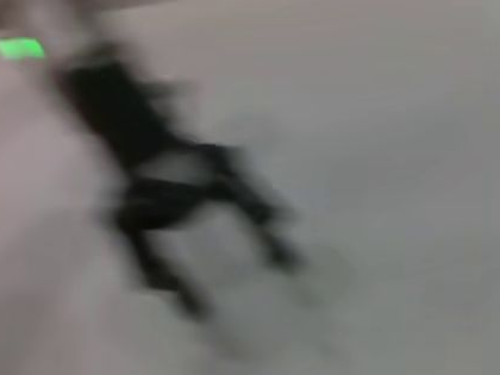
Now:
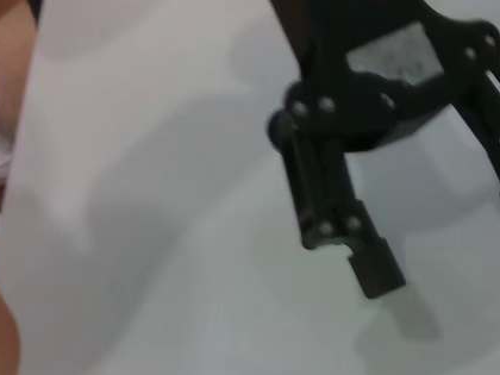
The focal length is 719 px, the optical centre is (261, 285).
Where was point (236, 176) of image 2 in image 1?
[83, 260]
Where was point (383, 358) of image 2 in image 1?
[205, 372]
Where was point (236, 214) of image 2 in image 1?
[86, 287]
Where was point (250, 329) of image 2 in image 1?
[105, 366]
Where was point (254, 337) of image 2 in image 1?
[109, 371]
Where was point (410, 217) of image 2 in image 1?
[216, 276]
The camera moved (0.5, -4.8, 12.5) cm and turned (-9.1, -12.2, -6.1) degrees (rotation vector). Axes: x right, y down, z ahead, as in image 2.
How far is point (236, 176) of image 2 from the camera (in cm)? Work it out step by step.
Same point in image 1: (83, 260)
Lens distortion: small
Corrected for the turn = (83, 260) rotated by (9.1, 12.2, 6.1) degrees = (247, 136)
Parallax in y = 136 − 176 = -40 px
Pixels from centre = 136 − 285 = -149 px
Depth = (focal length × move down − pixels from centre × move ahead) ÷ parallax = (719 × (-4.8) − (-149) × 12.5) ÷ (-40) = (-3451.2 − (-1862.5)) ÷ (-40) = -1588.7 ÷ (-40) = 39.7 cm
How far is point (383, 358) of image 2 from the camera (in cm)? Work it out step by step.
Same point in image 1: (205, 372)
Lens distortion: small
Corrected for the turn = (205, 372) rotated by (9.1, 12.2, 6.1) degrees = (356, 259)
Parallax in y = 259 − 358 = -99 px
Pixels from centre = 259 − 285 = -26 px
Depth = (focal length × move down − pixels from centre × move ahead) ÷ parallax = (719 × (-4.8) − (-26) × 12.5) ÷ (-99) = (-3451.2 − (-325)) ÷ (-99) = -3126.2 ÷ (-99) = 31.6 cm
